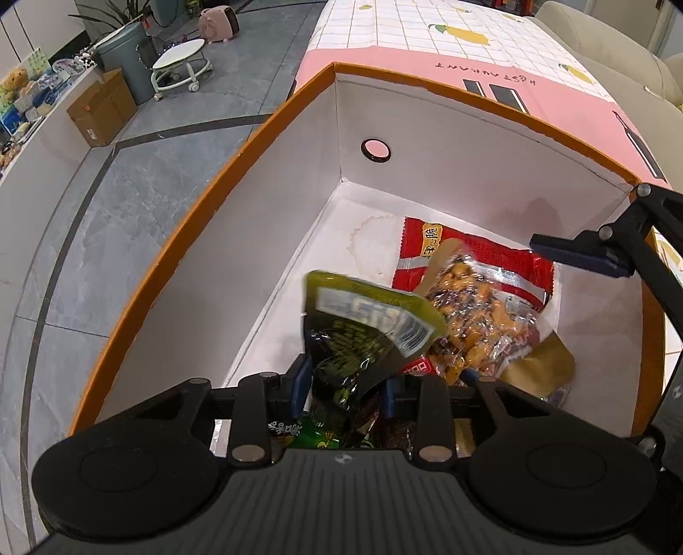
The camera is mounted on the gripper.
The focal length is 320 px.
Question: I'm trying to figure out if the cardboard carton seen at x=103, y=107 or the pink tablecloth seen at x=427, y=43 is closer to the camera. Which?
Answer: Closer: the pink tablecloth

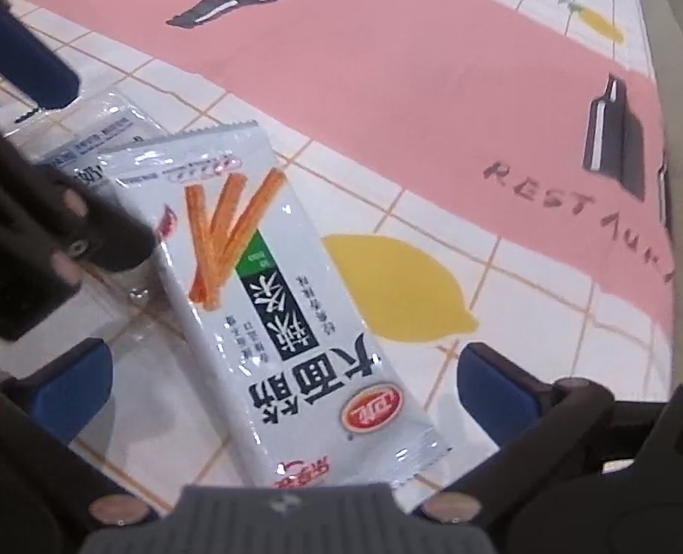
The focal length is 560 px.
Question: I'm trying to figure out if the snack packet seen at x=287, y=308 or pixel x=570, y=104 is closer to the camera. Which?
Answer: Closer: the snack packet seen at x=287, y=308

